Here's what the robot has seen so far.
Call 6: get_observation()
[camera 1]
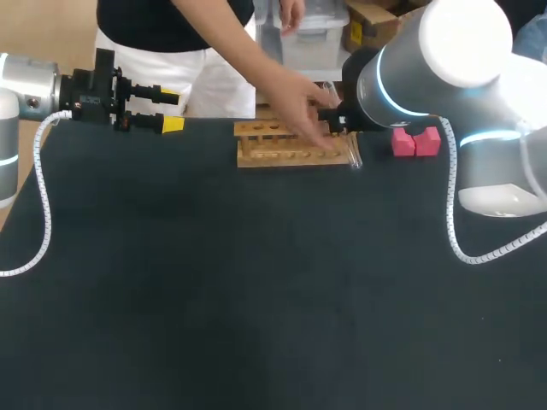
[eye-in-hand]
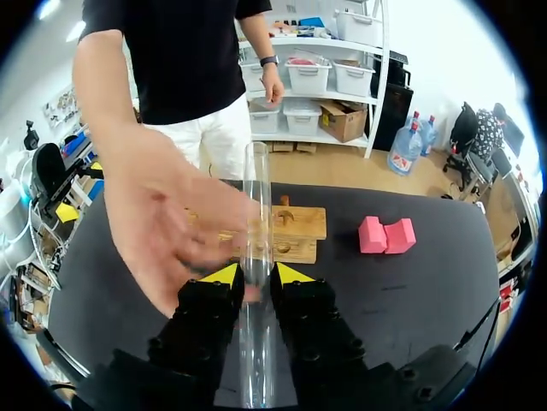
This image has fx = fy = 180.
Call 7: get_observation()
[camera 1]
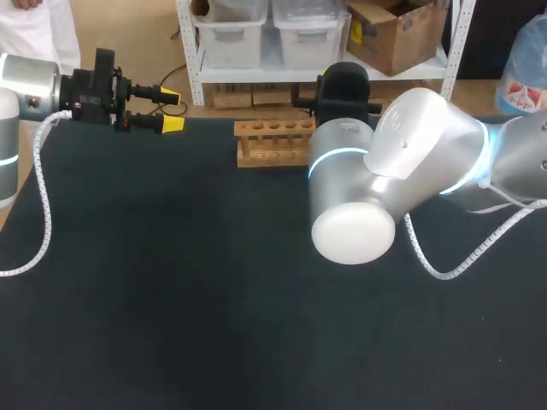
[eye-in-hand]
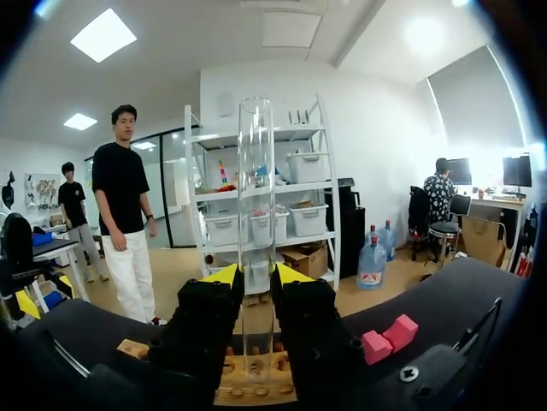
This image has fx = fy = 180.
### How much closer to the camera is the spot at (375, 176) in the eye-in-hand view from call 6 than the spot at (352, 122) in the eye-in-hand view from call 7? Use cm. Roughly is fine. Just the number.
48

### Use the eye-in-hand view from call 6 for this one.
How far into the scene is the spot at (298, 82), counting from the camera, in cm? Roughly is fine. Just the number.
101

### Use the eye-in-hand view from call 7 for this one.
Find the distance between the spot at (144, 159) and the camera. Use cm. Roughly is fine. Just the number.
311

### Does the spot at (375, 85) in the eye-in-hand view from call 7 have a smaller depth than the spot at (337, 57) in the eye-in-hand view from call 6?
No

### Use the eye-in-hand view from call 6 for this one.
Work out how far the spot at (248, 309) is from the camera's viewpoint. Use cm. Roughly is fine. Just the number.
9

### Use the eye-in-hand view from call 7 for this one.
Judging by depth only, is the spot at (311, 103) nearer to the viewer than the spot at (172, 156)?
Yes

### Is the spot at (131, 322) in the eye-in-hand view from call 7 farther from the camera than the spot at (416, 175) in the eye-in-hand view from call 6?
No

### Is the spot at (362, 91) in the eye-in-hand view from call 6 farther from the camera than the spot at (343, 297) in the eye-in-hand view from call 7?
No

